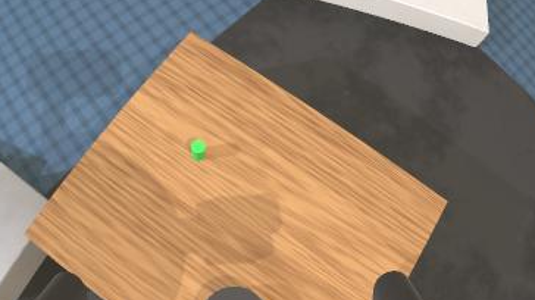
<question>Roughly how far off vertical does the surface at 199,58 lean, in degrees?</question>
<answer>Around 90 deg</answer>
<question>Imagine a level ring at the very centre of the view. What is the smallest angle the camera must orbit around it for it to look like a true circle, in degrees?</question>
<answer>Around 21 deg</answer>
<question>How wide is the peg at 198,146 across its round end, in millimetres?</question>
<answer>Around 7 millimeters</answer>
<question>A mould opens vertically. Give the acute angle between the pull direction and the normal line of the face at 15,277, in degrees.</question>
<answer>Around 89 deg</answer>
